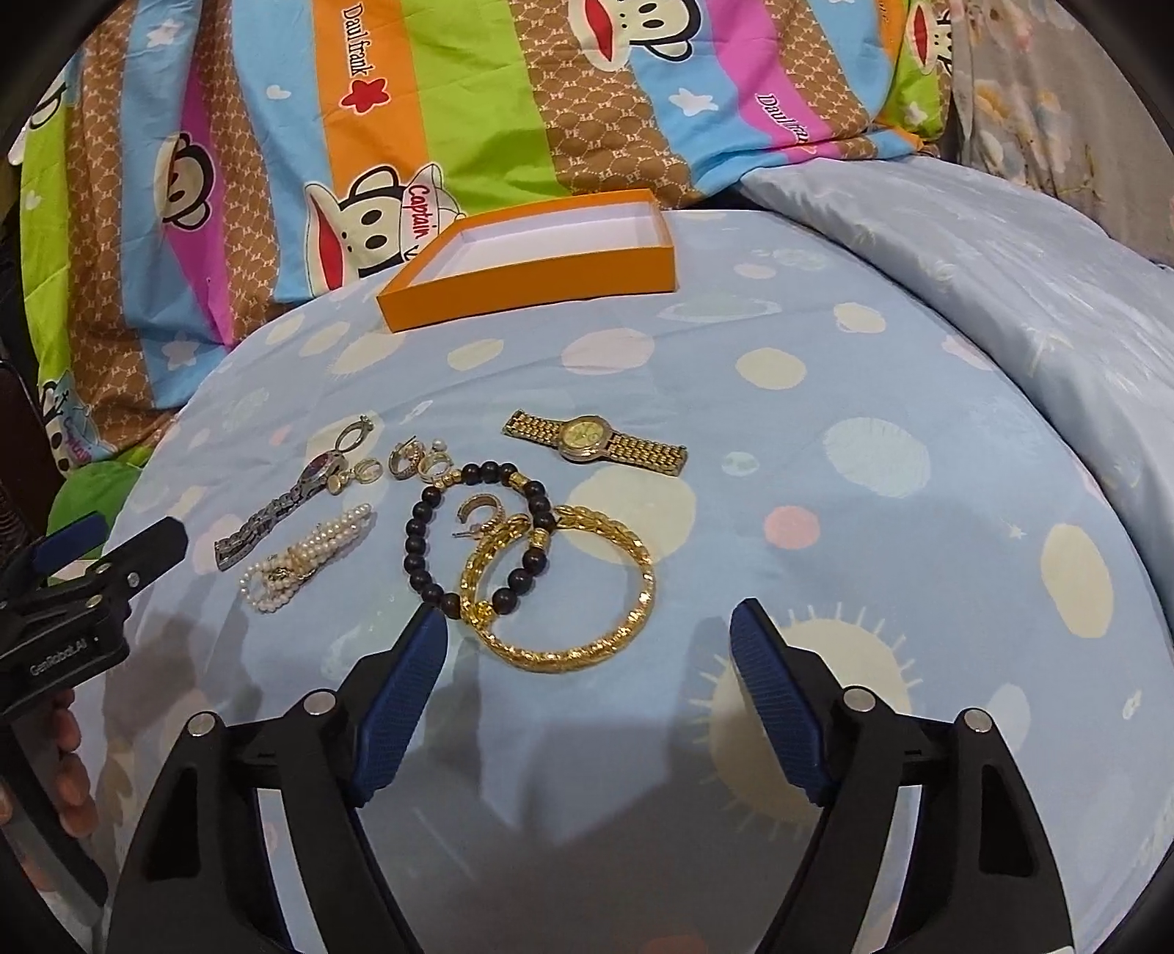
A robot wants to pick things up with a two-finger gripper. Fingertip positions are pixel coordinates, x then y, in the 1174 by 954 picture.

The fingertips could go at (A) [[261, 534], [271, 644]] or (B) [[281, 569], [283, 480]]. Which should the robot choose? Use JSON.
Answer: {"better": "A", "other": "finger_hits_object"}

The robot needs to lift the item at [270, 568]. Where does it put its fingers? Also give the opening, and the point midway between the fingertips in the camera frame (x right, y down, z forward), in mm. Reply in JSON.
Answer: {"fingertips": [[285, 538], [316, 600]], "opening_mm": 47, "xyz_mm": [-122, 31, 162]}

